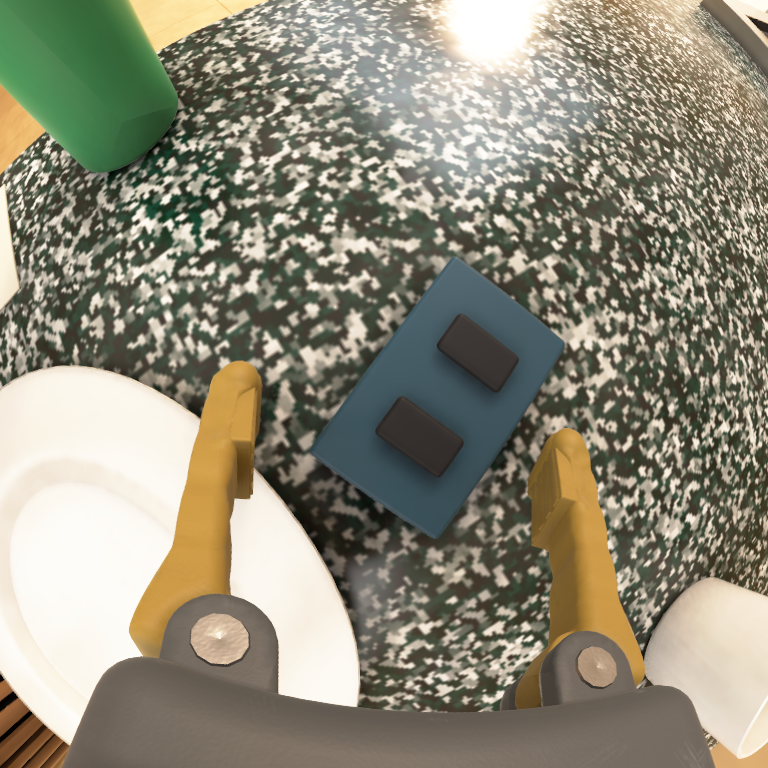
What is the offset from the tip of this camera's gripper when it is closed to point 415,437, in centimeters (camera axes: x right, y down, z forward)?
(0.3, 0.1, -0.7)

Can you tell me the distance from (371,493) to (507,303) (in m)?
0.09

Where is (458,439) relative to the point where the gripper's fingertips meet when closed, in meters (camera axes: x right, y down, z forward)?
(0.018, 0.002, -0.006)

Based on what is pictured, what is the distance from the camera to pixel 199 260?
15.6 centimetres

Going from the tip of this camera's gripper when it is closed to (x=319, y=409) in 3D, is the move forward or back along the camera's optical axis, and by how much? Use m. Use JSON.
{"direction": "forward", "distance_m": 0.021}

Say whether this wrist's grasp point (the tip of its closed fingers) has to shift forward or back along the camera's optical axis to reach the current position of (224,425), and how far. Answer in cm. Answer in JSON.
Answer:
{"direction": "back", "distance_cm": 3.8}

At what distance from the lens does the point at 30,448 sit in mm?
129

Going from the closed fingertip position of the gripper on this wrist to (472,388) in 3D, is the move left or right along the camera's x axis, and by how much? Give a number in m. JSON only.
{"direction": "right", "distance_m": 0.024}

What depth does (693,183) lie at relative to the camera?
18.4 cm

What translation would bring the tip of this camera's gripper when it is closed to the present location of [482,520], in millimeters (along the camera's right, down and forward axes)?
(35, 43, 23)

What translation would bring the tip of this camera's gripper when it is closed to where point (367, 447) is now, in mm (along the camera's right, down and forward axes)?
(-13, 5, -4)

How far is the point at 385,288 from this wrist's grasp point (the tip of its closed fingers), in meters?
0.06

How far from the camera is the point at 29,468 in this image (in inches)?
5.11

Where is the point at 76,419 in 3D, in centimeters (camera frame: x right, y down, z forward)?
(-13.4, 1.5, 13.1)

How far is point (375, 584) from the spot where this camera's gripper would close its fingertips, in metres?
0.07

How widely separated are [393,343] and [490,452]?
52 millimetres

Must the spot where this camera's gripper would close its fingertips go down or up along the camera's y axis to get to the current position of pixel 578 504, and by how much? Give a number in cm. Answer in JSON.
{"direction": "down", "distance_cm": 1.8}

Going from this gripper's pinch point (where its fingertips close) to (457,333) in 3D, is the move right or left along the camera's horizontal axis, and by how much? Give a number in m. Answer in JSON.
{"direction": "right", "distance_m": 0.018}

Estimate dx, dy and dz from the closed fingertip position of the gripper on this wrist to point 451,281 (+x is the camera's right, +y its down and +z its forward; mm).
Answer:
(17, -54, 2)

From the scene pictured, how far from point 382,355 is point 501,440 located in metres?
0.05
